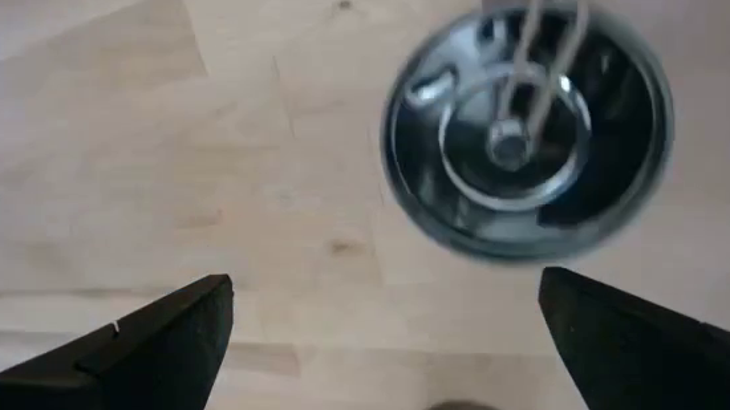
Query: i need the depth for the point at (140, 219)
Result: 0.308 meters from the camera.
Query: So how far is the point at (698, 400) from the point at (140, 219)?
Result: approx 0.325 meters
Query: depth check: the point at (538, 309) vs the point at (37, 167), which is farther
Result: The point at (37, 167) is further.
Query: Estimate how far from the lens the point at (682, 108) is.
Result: Roughly 0.178 meters.
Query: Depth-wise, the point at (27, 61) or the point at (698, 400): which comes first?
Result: The point at (698, 400) is closer to the camera.
